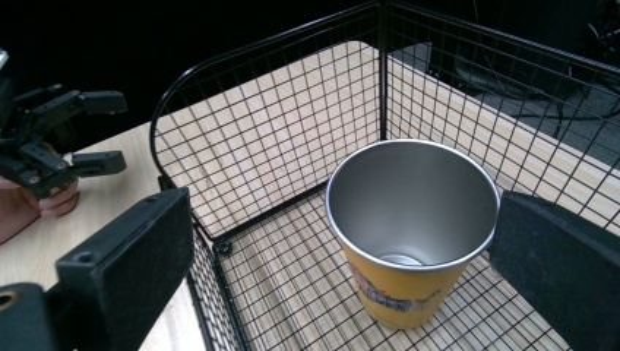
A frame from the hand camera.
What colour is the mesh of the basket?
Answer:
Black
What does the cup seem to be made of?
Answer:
Metal
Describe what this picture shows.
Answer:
A yellow cup with a silver interior stands in a black wire basket on a light wooden table, with dark gripper fingers on either side and another gripper at the left.
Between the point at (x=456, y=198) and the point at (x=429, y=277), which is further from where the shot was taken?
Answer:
The point at (x=456, y=198).
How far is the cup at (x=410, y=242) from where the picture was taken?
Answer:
25.3 centimeters.
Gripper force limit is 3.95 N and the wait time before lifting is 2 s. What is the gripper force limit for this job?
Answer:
3.95 N
